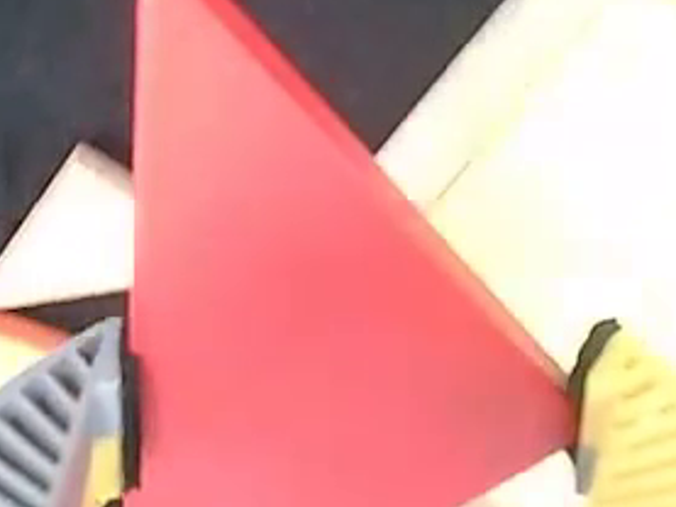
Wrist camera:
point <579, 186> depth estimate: 189 mm
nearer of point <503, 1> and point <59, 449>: point <59, 449>
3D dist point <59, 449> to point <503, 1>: 102 mm
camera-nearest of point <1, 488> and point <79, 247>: point <1, 488>
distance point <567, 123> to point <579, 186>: 12 mm
